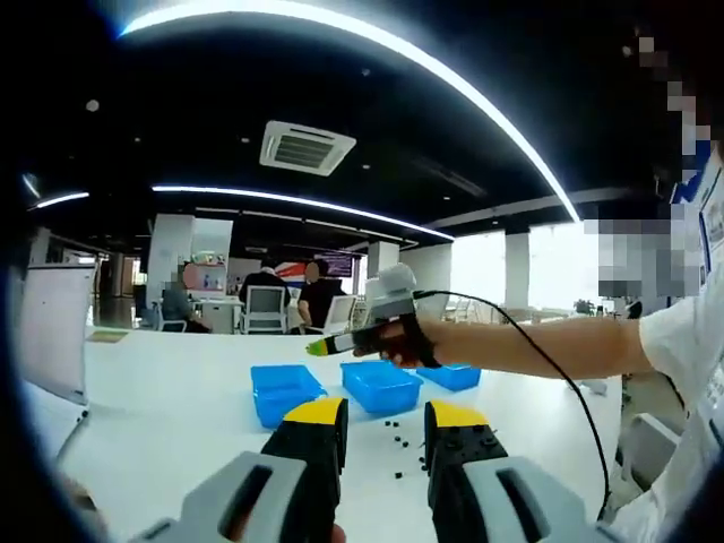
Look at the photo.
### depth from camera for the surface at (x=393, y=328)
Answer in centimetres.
It's about 32.5 cm away.

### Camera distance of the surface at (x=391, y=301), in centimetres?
Approximately 32.7 cm.

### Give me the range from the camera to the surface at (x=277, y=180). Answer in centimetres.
Approximately 308.3 cm.

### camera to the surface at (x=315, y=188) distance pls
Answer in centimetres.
I'd say 347.5 cm.

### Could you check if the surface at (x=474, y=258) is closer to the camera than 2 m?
no

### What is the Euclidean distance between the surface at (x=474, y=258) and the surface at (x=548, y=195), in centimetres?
212.9 cm or so.

